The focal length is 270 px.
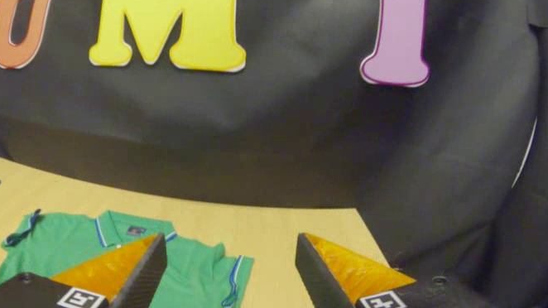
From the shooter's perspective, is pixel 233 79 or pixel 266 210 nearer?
pixel 233 79

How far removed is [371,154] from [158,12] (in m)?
0.549

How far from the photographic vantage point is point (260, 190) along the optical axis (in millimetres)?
614

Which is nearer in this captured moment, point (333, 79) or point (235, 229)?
point (333, 79)

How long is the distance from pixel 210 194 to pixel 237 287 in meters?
0.287

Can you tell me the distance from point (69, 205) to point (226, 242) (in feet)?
1.266

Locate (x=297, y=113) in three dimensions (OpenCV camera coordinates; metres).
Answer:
(0.045, -0.086, 0.492)

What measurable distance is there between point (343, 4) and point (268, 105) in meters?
0.258

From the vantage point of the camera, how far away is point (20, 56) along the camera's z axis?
1.272 ft

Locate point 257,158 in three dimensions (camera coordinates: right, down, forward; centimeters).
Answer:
(-3.3, 1.1, 55.1)

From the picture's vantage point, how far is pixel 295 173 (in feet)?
1.919

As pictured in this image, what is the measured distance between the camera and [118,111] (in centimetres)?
47.7

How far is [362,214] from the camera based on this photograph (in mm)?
657

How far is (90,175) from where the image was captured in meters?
0.579

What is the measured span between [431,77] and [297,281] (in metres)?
0.505

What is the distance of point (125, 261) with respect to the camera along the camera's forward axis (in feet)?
0.337

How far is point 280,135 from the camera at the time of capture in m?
0.518

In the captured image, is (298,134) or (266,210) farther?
(266,210)

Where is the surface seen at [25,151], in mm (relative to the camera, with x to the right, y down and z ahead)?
(-719, 24, 521)

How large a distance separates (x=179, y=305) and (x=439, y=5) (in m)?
0.761

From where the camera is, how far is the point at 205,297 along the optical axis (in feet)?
1.172
